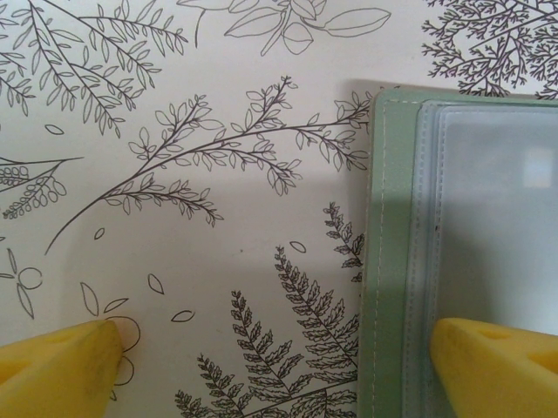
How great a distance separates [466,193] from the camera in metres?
0.092

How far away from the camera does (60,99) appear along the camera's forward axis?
0.100 m

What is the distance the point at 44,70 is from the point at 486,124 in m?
0.129

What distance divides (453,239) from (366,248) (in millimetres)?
24

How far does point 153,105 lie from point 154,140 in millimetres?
11

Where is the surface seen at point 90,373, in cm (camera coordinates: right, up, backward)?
(-4.3, -3.7, -7.5)

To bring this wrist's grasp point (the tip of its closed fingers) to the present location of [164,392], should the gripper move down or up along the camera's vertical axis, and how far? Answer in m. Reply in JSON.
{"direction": "down", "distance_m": 0.019}

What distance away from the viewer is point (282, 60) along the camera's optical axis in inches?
4.01

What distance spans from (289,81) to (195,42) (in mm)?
31

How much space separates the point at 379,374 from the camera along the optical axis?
94 millimetres

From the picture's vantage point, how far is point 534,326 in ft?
0.313

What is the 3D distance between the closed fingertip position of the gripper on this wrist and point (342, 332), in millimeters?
17

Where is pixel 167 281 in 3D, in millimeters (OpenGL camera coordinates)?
(-33, -21, -99)

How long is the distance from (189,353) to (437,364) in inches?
2.80

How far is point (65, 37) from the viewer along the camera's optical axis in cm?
10.1

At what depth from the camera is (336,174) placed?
0.101 m

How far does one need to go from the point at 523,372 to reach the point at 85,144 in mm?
121

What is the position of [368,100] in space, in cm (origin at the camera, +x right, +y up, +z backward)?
(2.6, 3.3, -10.2)

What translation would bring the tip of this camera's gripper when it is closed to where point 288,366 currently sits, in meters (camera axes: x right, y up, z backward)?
(0.000, -0.011, -0.004)

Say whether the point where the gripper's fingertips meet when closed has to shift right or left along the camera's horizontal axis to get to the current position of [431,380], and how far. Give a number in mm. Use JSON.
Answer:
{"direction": "right", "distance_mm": 41}

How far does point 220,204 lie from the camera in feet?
0.328

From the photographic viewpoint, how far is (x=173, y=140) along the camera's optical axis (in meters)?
0.100
